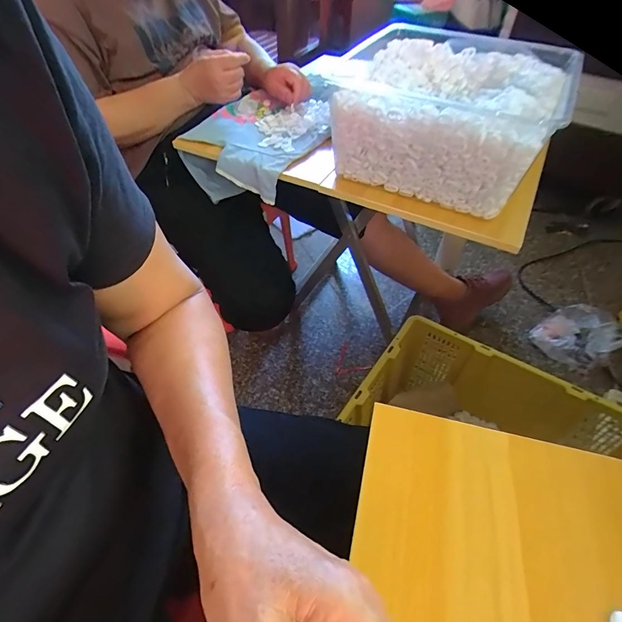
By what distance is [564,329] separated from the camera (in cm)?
98.4

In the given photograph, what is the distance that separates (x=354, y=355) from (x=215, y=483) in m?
0.81

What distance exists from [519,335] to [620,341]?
0.21 metres

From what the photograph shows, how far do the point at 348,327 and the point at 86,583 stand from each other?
2.760 ft

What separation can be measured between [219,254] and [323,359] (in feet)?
1.36

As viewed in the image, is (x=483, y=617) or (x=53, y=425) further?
(x=483, y=617)

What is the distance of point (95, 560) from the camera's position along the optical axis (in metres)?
0.27

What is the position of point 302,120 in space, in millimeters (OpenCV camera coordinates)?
(-16, -356, 681)

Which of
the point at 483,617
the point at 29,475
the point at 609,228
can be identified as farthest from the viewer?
the point at 609,228

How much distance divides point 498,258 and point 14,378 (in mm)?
1293

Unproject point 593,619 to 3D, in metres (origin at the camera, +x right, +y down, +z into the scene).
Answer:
(0.175, 0.191, 0.226)

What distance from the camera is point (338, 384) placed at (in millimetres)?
932

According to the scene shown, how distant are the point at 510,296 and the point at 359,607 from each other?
113.8 centimetres

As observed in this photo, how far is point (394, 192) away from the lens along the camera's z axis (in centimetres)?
53.9

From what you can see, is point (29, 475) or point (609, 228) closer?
point (29, 475)

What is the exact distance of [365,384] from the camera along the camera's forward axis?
26.15 inches

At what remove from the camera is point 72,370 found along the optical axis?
0.611 feet

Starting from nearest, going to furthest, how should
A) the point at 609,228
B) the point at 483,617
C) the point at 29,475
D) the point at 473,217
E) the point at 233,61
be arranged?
the point at 29,475
the point at 483,617
the point at 473,217
the point at 233,61
the point at 609,228

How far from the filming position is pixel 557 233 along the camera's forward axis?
1261mm

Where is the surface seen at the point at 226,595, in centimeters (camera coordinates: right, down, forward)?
(-3.7, 12.4, 15.9)

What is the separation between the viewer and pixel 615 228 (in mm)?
1233

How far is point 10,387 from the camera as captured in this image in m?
0.16

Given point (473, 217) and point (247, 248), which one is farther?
point (247, 248)
